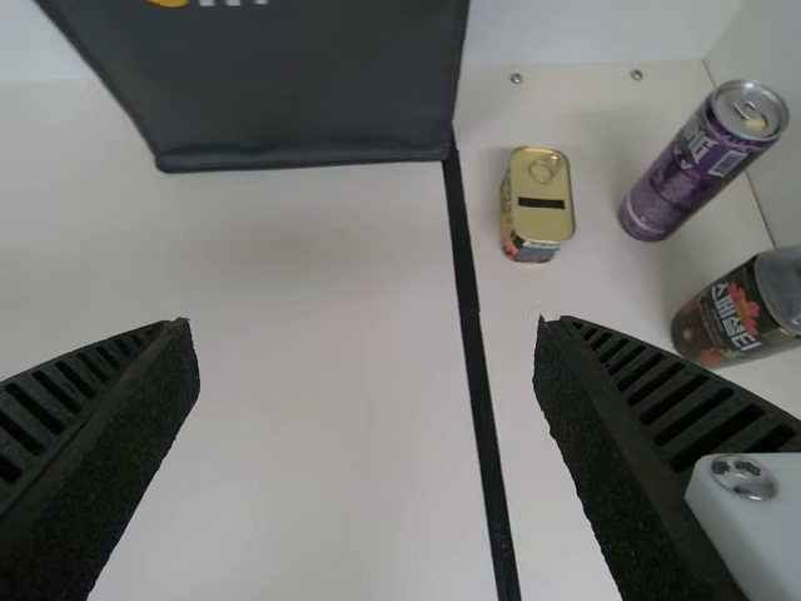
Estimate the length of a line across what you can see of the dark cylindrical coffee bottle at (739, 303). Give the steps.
Physical size ≈ 6.7 cm
Endpoints: (729, 272), (757, 357)
Size in the image = sqrt((757 - 729)^2 + (357 - 272)^2) = 89 px
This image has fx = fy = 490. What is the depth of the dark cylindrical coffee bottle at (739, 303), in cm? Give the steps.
Depth = focal length * physical size / size in the image = 490 * 6.7 / 89 = 36.9 cm
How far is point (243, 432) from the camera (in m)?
0.40
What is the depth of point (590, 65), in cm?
56.3
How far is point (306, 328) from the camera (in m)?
0.44
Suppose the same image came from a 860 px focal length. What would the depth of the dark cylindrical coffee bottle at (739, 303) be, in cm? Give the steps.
Depth = focal length * physical size / size in the image = 860 * 6.7 / 89 = 64.7 cm
